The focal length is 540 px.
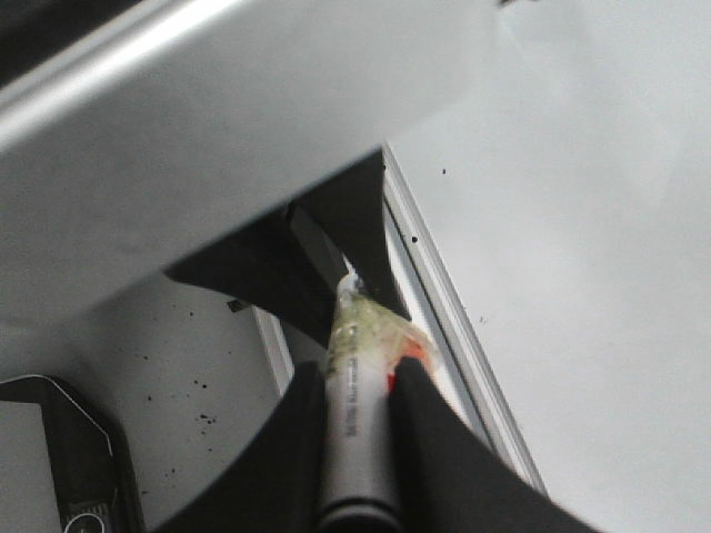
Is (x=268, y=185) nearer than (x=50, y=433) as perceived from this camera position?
Yes

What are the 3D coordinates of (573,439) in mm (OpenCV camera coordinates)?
(88, 76, 226)

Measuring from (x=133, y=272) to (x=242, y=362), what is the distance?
3.644 ft

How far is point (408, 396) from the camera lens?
95 millimetres

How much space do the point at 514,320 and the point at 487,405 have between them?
49 mm

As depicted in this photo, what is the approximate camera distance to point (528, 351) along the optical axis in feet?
0.792

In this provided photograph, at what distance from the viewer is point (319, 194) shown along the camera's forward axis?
0.146 metres

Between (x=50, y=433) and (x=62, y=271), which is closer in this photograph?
(x=62, y=271)

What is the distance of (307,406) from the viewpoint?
92 mm

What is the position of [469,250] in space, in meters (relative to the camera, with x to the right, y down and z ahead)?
(0.054, -0.002, 0.266)

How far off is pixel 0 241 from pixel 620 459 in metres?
0.218

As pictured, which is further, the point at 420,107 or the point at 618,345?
the point at 618,345

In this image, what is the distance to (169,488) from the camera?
97.0cm

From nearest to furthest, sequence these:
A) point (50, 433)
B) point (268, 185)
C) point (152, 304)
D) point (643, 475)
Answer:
point (268, 185), point (643, 475), point (50, 433), point (152, 304)

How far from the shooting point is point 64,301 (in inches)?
2.76

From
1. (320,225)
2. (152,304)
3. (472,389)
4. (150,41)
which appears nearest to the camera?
(150,41)

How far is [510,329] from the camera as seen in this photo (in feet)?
0.815

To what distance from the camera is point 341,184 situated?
14.5cm

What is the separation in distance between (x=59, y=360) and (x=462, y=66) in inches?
44.82

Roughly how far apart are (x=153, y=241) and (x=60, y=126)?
21mm

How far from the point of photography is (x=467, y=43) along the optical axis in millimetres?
69

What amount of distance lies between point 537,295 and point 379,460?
6.50 inches

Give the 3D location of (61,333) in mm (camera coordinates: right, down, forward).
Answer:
(-573, 152, 1055)
